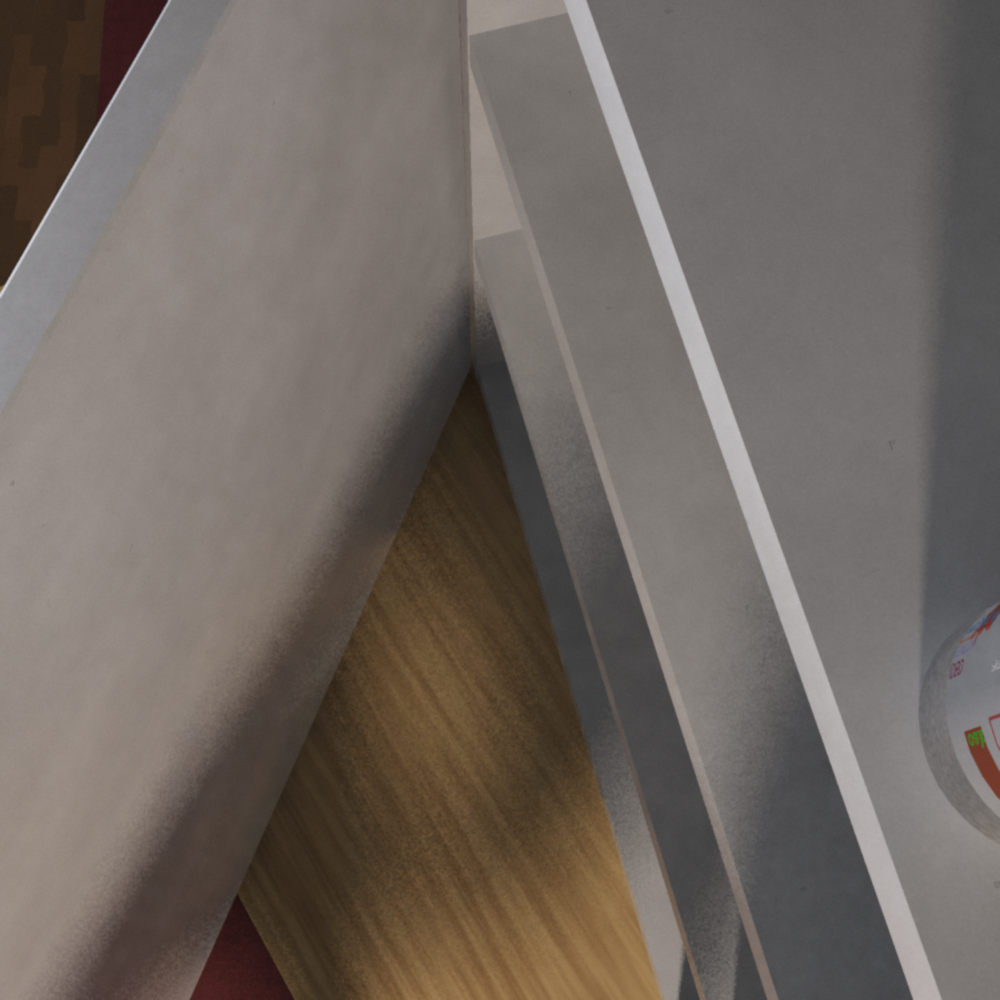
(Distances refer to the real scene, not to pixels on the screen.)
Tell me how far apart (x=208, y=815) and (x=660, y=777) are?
190mm

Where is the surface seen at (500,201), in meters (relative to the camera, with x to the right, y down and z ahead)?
(0.000, -0.132, 0.568)

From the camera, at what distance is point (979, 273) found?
10.32 inches

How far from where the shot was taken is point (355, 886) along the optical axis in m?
0.667

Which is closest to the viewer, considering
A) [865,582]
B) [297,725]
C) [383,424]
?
[865,582]

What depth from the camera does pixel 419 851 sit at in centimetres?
67.2

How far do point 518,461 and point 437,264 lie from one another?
0.581 ft

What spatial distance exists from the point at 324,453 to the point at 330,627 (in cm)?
16.2

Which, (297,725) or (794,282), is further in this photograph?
(297,725)

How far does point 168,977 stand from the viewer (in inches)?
22.88

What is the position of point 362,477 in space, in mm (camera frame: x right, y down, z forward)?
(-63, -10, 582)

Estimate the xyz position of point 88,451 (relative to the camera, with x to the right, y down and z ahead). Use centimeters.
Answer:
(-9.5, -1.1, 29.4)

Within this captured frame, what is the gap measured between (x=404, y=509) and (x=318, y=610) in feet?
0.430

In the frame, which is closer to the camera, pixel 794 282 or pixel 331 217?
pixel 794 282

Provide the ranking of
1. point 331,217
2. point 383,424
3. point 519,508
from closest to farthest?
point 331,217
point 383,424
point 519,508

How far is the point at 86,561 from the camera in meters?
0.317

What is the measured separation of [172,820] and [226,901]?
17.8 centimetres

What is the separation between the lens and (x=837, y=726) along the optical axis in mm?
239

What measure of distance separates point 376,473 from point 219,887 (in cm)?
21.3

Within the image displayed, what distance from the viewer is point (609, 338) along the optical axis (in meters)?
0.419

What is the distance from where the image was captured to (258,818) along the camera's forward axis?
2.114ft

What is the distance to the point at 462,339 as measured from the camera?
69.3cm
